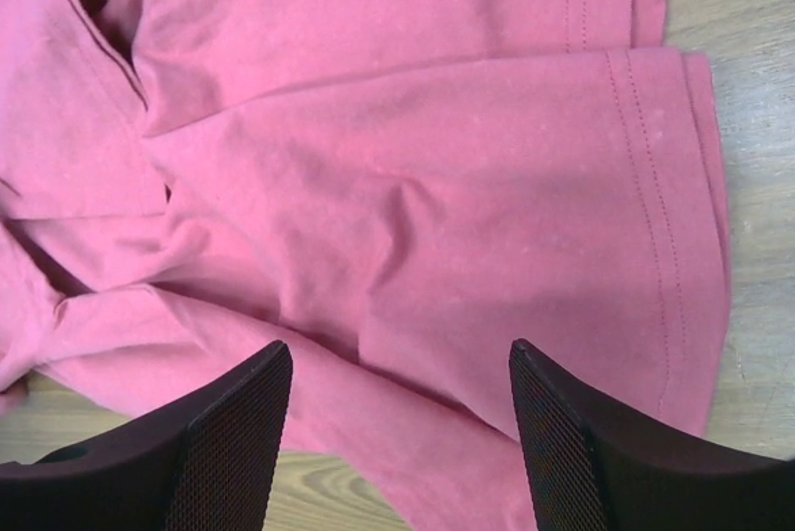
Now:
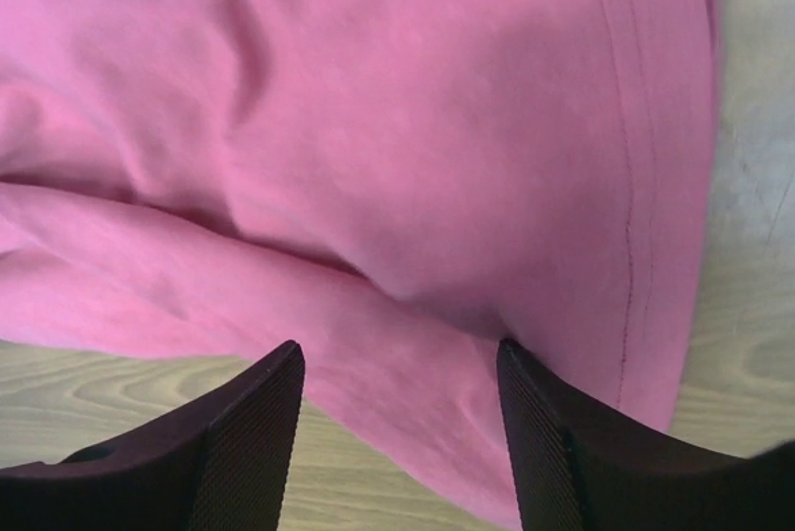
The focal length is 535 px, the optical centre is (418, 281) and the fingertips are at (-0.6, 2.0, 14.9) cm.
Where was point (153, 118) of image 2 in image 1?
[315, 269]
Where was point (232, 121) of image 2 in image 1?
[377, 282]
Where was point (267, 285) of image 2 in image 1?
[377, 405]
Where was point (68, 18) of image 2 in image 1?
[280, 199]
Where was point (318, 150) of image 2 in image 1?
[438, 311]
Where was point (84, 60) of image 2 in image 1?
[281, 226]
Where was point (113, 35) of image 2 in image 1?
[307, 215]
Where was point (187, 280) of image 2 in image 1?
[313, 391]
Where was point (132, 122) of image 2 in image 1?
[300, 270]
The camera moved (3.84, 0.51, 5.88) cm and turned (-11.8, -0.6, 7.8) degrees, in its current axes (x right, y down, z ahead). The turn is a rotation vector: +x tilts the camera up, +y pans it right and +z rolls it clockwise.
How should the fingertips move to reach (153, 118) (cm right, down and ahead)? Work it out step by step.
In image 1: (315, 269)
Lens distortion: small
With the camera's turn undone = (315, 269) rotated by (11.8, 0.6, -7.8) degrees = (310, 171)
Parallax in x = 310 − 153 = 157 px
Pixels from centre = 310 − 418 = -108 px
Depth = (focal length × move right − pixels from centre × move ahead) ÷ parallax = (535 × 3.84 − (-108) × 5.88) ÷ 157 = (2054.4 − (-635.04)) ÷ 157 = 2689.44 ÷ 157 = 17.1 cm
Right of the camera ≈ -8.6 cm
Down from the camera ≈ -5.3 cm
Offset = (right, down, depth) − fingertips = (-8.6, -5.3, 17.1) − (-0.6, 2.0, 14.9) = (-8.0, -7.3, 2.2) cm
Would closing now pinch that exact spot? no
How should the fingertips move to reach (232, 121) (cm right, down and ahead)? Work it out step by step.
In image 1: (377, 282)
Lens distortion: small
With the camera's turn undone = (377, 282) rotated by (11.8, 0.6, -7.8) degrees = (375, 176)
Parallax in x = 375 − 232 = 143 px
Pixels from centre = 375 − 418 = -43 px
Depth = (focal length × move right − pixels from centre × move ahead) ÷ parallax = (535 × 3.84 − (-43) × 5.88) ÷ 143 = (2054.4 − (-252.84)) ÷ 143 = 2307.24 ÷ 143 = 16.1 cm
Right of the camera = (x − centre x) × depth ÷ focal length = (232 − 418) × 16.1 ÷ 535 = -5.6 cm
Down from the camera = (y − centre y) × depth ÷ focal length = (121 − 281) × 16.1 ÷ 535 = -4.8 cm
Offset = (right, down, depth) − fingertips = (-5.6, -4.8, 16.1) − (-0.6, 2.0, 14.9) = (-5.0, -6.8, 1.2) cm
Would closing now pinch that exact spot? no
